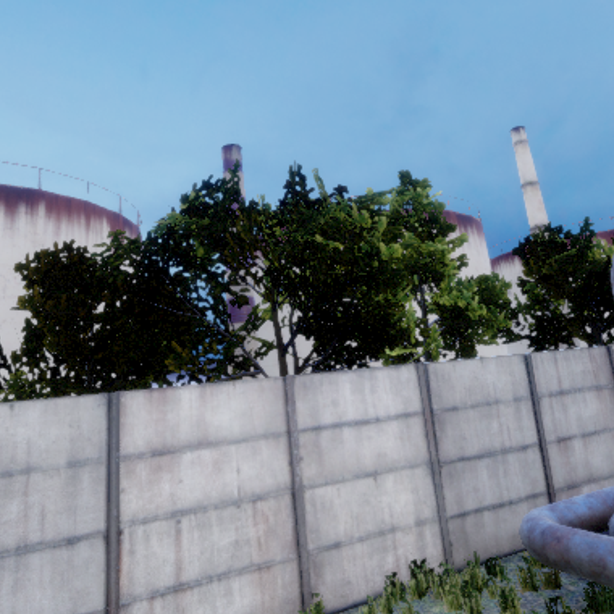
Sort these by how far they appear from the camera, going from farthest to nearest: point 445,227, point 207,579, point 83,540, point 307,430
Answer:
point 445,227, point 307,430, point 207,579, point 83,540

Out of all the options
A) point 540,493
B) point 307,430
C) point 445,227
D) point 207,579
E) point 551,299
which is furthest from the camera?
point 551,299

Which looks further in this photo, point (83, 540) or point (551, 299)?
point (551, 299)

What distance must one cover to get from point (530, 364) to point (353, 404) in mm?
4586

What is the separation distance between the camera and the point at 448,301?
18889mm

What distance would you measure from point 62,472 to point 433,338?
42.6 feet

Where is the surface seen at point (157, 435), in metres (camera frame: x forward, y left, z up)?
(8.36, 2.30, -1.89)

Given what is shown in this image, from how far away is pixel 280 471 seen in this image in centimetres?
916

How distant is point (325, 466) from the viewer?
31.3ft

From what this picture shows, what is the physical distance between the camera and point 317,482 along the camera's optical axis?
943cm

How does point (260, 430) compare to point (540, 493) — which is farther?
point (540, 493)

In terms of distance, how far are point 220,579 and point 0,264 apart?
2622 inches

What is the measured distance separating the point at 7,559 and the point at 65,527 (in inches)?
28.5

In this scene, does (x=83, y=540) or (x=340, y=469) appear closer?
(x=83, y=540)

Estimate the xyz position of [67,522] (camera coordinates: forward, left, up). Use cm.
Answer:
(769, 331, -289)

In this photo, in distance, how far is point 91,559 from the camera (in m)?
7.77

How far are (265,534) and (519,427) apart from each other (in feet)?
19.3

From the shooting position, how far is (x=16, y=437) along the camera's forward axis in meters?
7.53

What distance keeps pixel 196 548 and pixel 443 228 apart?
542 inches

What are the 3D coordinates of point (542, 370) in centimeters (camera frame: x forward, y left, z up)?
(1207, -530, -134)

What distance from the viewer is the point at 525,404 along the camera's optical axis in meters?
11.7

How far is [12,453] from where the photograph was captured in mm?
7484

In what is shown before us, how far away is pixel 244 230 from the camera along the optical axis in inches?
417
